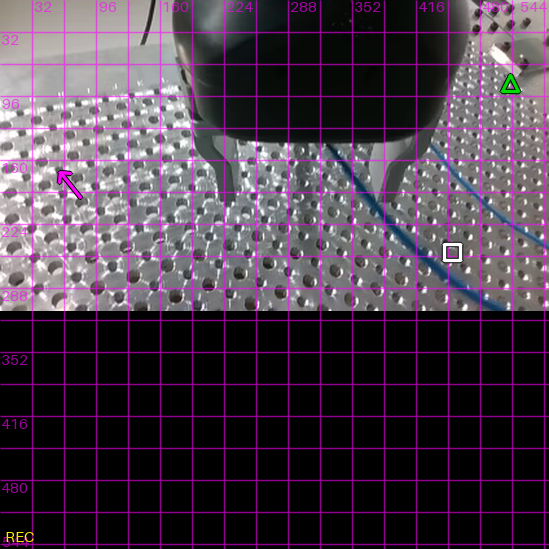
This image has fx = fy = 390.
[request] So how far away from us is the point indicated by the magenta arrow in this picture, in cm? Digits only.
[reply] 27.0
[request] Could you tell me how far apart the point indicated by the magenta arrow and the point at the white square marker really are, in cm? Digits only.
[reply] 28.1
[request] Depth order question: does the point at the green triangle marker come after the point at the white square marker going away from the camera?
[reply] Yes.
